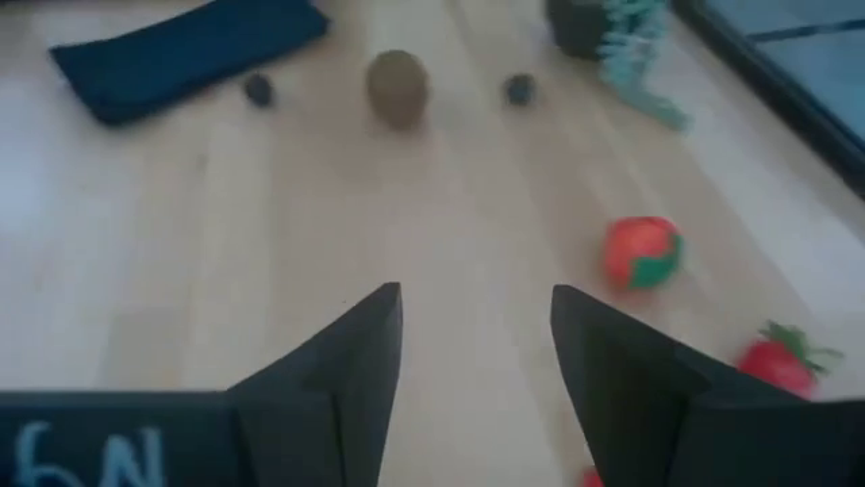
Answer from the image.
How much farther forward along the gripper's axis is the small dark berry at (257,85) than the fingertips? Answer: The small dark berry at (257,85): 29.0 centimetres.
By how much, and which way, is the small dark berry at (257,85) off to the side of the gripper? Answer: 15.5 centimetres left or so.
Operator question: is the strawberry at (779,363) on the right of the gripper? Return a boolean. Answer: true
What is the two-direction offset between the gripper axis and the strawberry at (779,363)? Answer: Move the gripper 16.9 centimetres right and 8.1 centimetres down.
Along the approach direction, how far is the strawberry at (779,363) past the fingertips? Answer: That'd be 9.4 centimetres.
